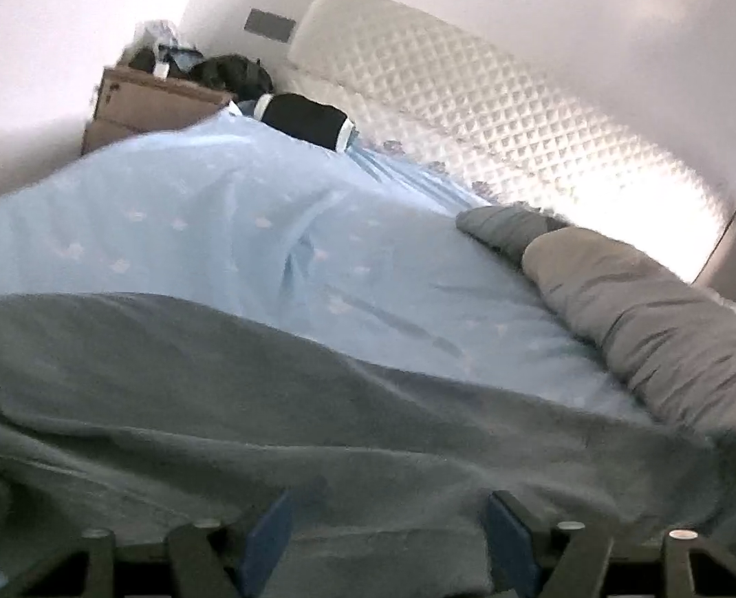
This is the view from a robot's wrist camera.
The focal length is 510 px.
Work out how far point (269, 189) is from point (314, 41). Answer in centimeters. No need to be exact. Looks like 101 cm.
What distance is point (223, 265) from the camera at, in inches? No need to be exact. It's about 21 in away.
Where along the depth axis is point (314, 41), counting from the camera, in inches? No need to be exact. About 62 in from the camera.
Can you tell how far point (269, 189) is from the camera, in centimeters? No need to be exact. Roughly 84 cm from the viewpoint.
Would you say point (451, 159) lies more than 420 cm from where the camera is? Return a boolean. false
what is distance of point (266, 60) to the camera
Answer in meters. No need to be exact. Looks like 1.68 m.
